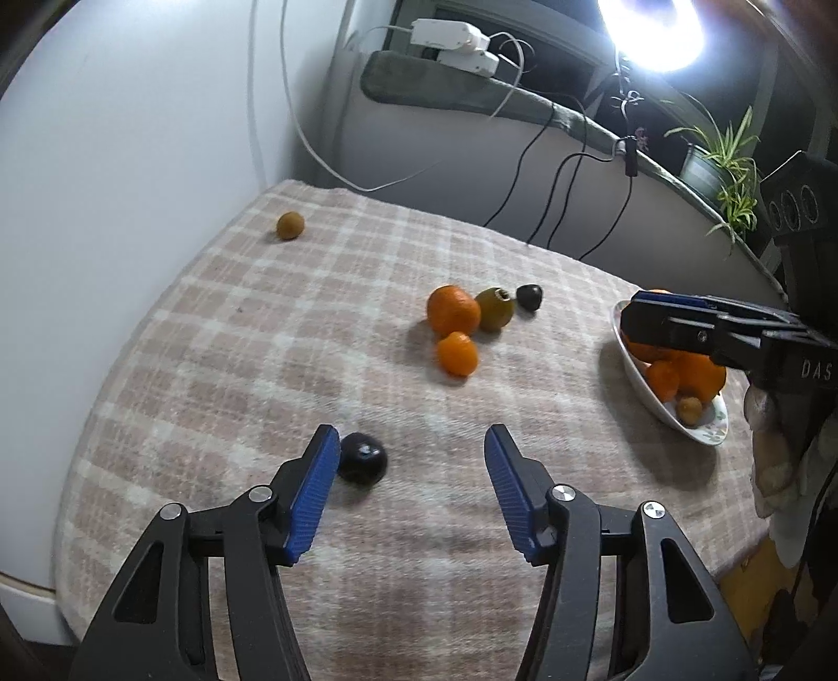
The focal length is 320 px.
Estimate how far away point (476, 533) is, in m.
0.136
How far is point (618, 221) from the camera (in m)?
0.466
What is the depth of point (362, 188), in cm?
48.1
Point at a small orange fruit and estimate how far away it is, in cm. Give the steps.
Pixel: (458, 358)
Edges: (446, 337), (470, 373)
Apparent size = √((470 − 446)² + (373 − 337)²) = 43 px
True size ≈ 2.7 cm
Distance = focal length × true size / apparent size = 320 × 2.7 / 43 = 20.1 cm
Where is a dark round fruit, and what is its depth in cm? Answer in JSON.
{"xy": [362, 464], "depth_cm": 13.3}
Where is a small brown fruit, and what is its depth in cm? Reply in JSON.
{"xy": [292, 223], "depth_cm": 25.8}
